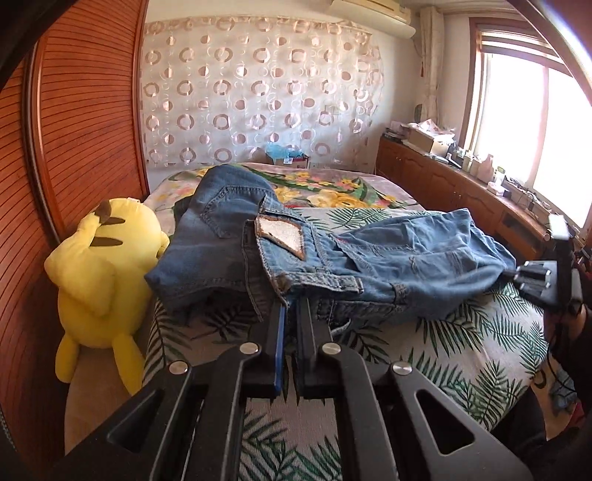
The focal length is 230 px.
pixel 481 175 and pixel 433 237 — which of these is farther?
pixel 481 175

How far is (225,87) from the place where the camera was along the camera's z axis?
1.478 meters

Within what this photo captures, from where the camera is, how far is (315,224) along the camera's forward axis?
0.400 metres

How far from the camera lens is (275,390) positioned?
0.213ft

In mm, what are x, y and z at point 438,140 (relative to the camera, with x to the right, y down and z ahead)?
(1197, -874, 1412)

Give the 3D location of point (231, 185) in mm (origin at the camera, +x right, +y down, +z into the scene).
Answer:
(-96, -102, 352)

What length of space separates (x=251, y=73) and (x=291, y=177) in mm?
1093

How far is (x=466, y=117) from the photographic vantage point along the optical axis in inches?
49.98

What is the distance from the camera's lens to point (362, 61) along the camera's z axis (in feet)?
4.863

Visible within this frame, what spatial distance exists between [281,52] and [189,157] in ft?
4.010

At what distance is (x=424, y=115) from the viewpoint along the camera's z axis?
1.610 m

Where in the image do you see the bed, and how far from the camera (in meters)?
(462, 344), 0.206 meters

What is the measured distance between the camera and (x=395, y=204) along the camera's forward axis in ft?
3.796

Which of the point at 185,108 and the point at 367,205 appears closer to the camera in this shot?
the point at 367,205

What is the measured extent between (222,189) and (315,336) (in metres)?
0.311

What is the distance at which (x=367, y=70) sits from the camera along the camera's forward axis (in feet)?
5.067

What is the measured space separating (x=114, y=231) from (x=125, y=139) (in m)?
0.632

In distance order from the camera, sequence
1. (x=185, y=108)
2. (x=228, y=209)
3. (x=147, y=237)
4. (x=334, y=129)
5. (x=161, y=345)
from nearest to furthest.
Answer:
1. (x=161, y=345)
2. (x=228, y=209)
3. (x=147, y=237)
4. (x=185, y=108)
5. (x=334, y=129)

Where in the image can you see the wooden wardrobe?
(85, 122)
